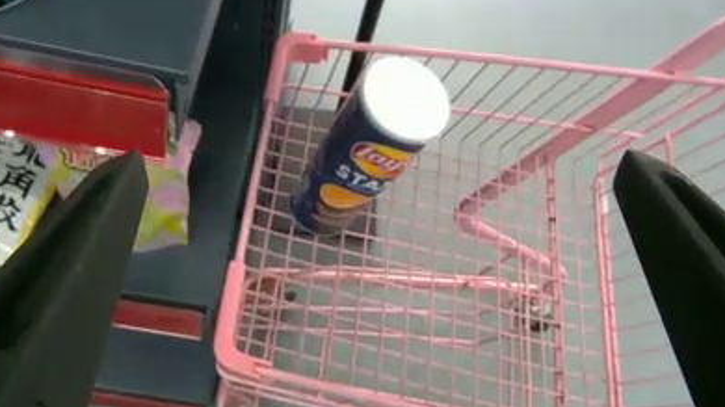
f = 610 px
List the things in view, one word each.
Canister, cart, shelf, bags, gripper, floor
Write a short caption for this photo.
A Lay's Stax canister stands in a pink wire shopping cart beside a store shelf.
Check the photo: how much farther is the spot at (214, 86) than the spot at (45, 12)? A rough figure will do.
48 cm
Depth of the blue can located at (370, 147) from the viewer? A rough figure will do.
46 cm
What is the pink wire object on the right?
A shopping cart
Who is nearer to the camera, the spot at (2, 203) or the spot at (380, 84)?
the spot at (380, 84)
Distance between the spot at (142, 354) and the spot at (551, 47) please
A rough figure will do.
127 cm
